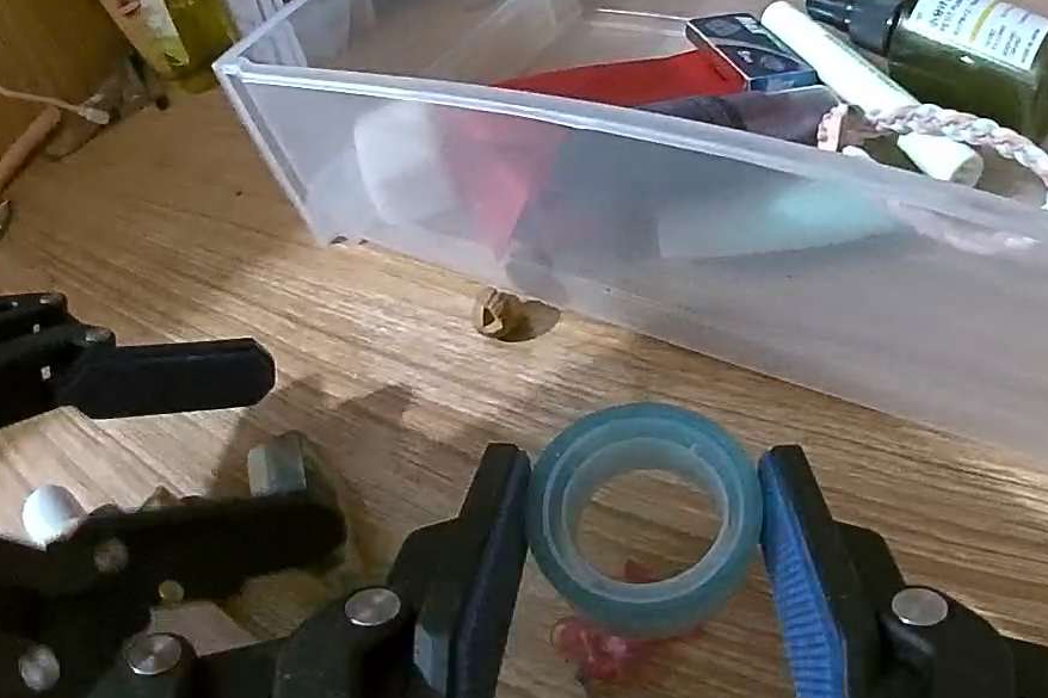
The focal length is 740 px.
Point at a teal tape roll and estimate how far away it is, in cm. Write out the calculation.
Location: (627, 439)
Edge pixels: (564, 596), (727, 433)
Size in the image = √((727 - 564)² + (596 - 433)²) = 231 px
Actual size ≈ 3.8 cm
Depth = focal length × actual size / size in the image = 740 × 3.8 / 231 = 12.2 cm
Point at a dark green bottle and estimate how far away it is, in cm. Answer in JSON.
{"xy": [965, 51], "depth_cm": 19.6}
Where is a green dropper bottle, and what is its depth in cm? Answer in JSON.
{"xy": [196, 41], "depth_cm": 34.4}
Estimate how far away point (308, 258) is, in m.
0.242
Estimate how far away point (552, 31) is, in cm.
30.5
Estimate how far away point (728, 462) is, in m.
0.118
